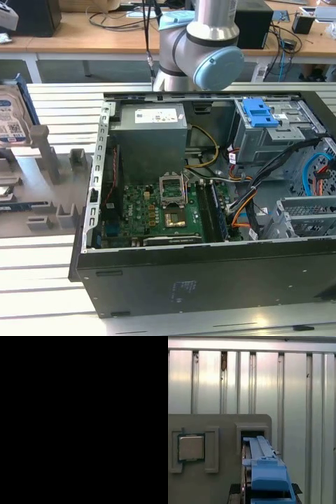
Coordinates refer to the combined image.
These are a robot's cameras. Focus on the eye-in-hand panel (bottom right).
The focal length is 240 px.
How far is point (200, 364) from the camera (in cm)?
33.2
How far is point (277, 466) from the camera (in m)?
0.127
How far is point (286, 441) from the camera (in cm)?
33.2
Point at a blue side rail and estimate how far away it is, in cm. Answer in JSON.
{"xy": [267, 492], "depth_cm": 11.9}
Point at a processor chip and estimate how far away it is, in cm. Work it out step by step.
Position in the image: (192, 447)
Endpoints: (191, 434), (191, 460)
Size in the image = 460 - 434 = 26 px
Real size ~ 3.4 cm
Depth = focal length * real size / size in the image = 240 * 3.4 / 26 = 31.4 cm
